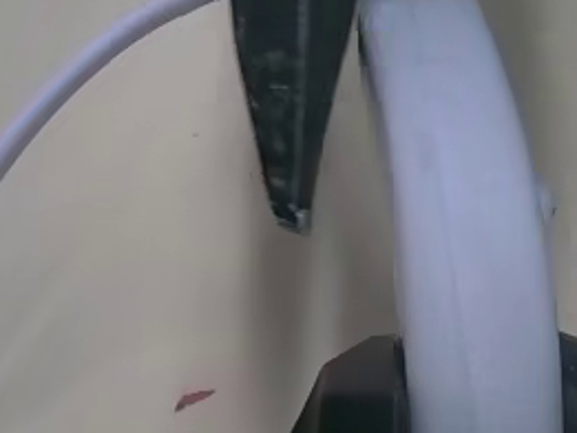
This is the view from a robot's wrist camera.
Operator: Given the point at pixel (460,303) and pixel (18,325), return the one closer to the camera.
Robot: the point at pixel (460,303)
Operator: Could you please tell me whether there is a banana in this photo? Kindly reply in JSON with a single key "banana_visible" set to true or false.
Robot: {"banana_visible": false}
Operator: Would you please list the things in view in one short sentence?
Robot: There is a dark pointed tip, a thick white curved tube-like object, a thinner pale curved cord, a dark part at the bottom, and a small reddish mark on a pale surface.
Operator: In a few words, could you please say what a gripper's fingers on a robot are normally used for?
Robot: Grasping and holding objects.
